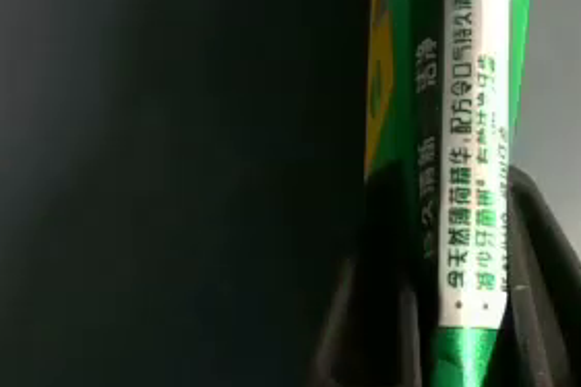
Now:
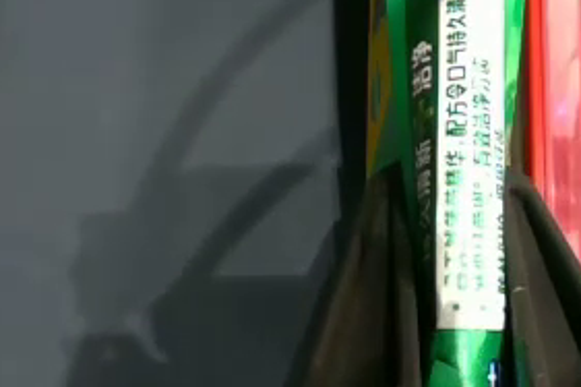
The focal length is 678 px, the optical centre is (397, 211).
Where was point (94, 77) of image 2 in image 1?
out of view
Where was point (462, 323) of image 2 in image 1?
moved
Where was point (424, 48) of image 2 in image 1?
moved
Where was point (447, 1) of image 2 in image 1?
moved
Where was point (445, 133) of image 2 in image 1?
moved
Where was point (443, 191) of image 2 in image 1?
moved
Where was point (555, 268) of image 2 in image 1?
on the gripper
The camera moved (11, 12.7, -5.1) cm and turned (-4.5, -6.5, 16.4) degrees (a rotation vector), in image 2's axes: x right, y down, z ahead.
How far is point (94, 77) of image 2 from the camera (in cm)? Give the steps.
Same point in image 1: out of view, so can't triangulate
Depth ≈ 17.6 cm
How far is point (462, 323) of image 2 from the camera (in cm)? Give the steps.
Same point in image 1: it moved, so can't triangulate
Depth ≈ 9.3 cm
